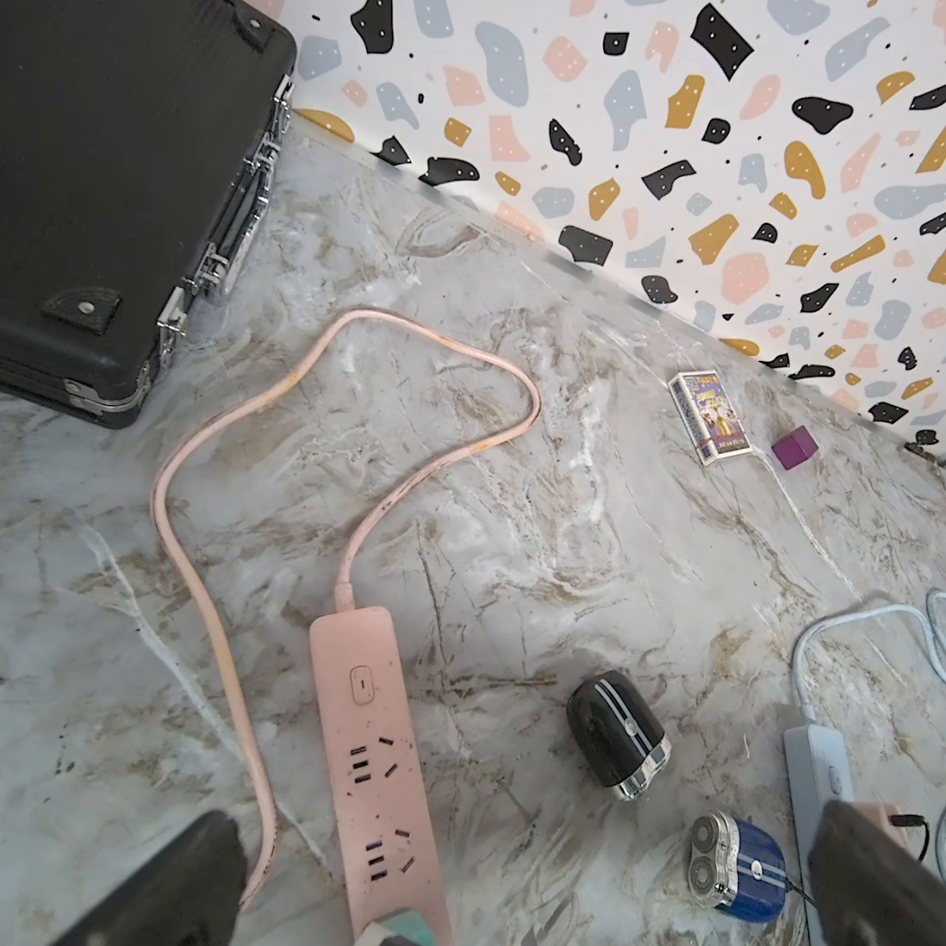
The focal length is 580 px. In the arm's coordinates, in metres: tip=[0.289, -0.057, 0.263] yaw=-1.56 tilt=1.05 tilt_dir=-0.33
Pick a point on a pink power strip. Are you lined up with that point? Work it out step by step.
Pink power strip: at (390, 857)
Going straight down, the gripper lands at: (277, 837)
Error right in the image: about 0.050 m
Error up in the image: about -0.009 m
Image right, in the arm's axes = (cos(yaw), sin(yaw)) = (cos(-1.56), sin(-1.56)) = (0.011, -1.000)
Image up, in the arm's axes = (-sin(yaw), cos(yaw)) = (1.000, 0.011)
Move = error right * image right + error up * image up = 0.050 * (0.011, -1.000) + (-0.009) * (1.000, 0.011) = (-0.008, -0.050) m
Goal = tip + move = (0.289, -0.057) + (-0.008, -0.050) = (0.281, -0.107) m
Length of the move = sqrt((-0.008)^2 + (-0.050)^2) = 0.051 m
Lined up (within 0.02 m)? 0.051 >= 0.02, so no
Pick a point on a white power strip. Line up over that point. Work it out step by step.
White power strip: at (815, 746)
Going straight down, the gripper lands at: (277, 837)
Error right in the image: about 0.384 m
Error up in the image: about 0.057 m
Image right, in the arm's axes = (cos(yaw), sin(yaw)) = (cos(-1.56), sin(-1.56)) = (0.011, -1.000)
Image up, in the arm's axes = (-sin(yaw), cos(yaw)) = (1.000, 0.011)
Move = error right * image right + error up * image up = 0.384 * (0.011, -1.000) + 0.057 * (1.000, 0.011) = (0.061, -0.383) m
Goal = tip + move = (0.289, -0.057) + (0.061, -0.383) = (0.350, -0.440) m
Length of the move = sqrt(0.061^2 + (-0.383)^2) = 0.388 m
Lined up before moving (within 0.02 m)? 0.388 >= 0.02, so no
